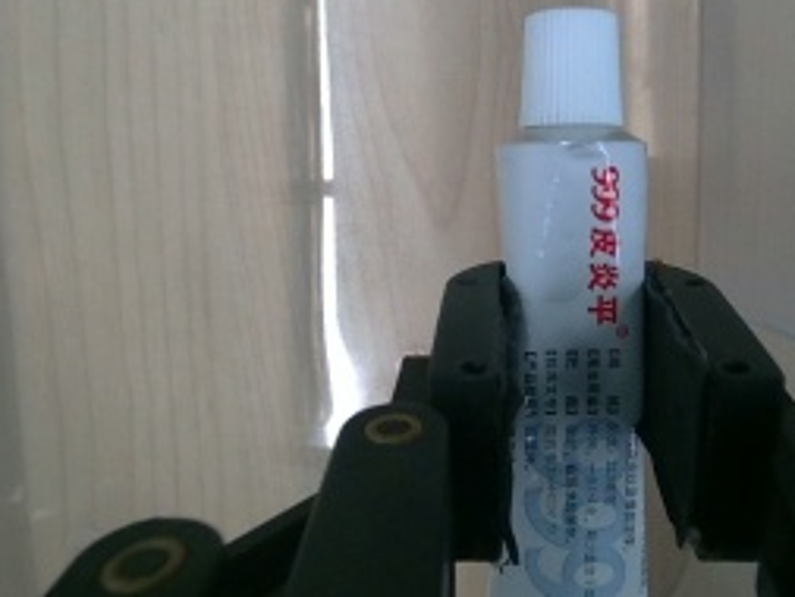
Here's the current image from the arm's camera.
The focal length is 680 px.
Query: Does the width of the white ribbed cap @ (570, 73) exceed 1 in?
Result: no
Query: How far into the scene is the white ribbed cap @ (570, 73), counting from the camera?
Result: 3.7 in
